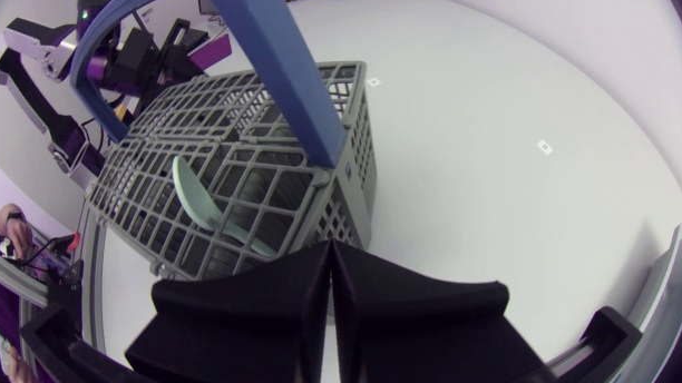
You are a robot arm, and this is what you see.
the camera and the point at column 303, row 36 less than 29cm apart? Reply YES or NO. NO
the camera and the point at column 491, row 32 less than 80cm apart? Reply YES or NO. YES
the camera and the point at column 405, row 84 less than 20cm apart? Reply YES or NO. NO
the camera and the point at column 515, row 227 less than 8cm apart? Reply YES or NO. NO
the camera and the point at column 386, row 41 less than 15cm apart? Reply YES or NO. NO
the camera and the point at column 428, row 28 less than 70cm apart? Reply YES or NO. YES
